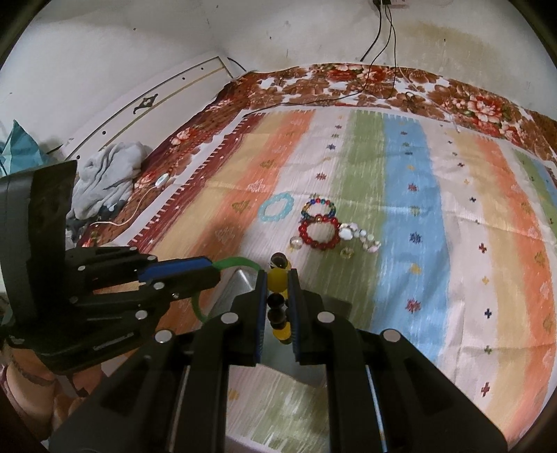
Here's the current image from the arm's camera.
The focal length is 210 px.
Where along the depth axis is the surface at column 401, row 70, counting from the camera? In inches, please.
25.5 in

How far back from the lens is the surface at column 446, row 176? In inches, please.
13.7 in

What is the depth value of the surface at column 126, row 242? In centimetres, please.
40.8 cm

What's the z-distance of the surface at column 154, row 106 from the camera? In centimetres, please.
74.2 cm

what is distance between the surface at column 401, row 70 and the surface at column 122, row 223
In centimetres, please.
121.0 cm

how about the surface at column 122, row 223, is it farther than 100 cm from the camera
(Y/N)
N

